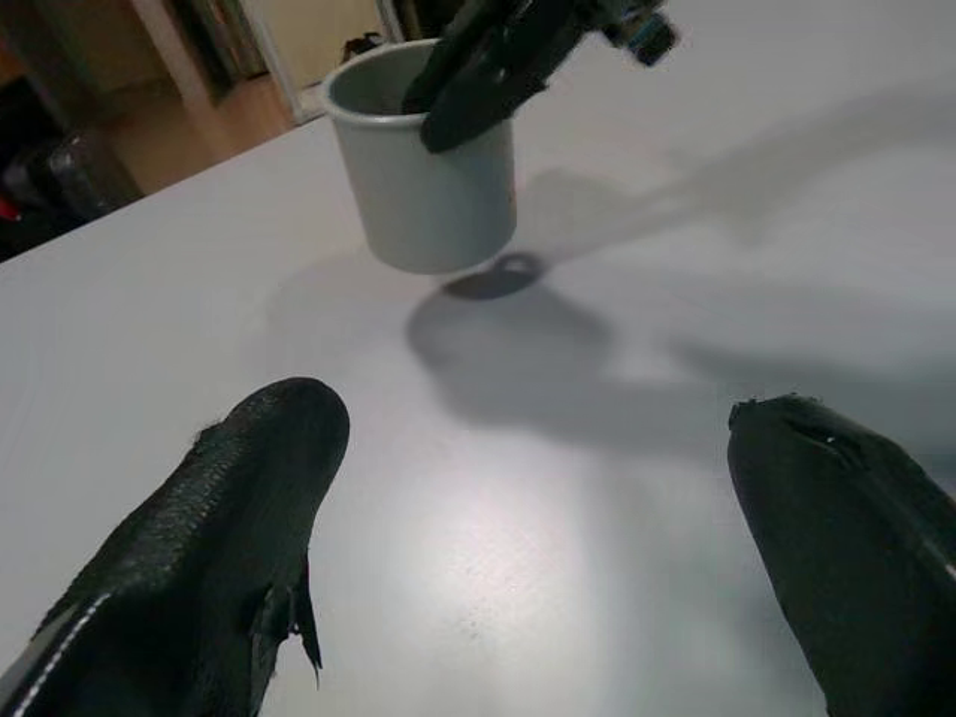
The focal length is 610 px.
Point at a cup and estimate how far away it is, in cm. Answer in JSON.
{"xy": [439, 215], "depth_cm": 29.1}
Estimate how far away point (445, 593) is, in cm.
21.5
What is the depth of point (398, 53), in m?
0.306
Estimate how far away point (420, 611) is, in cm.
21.2
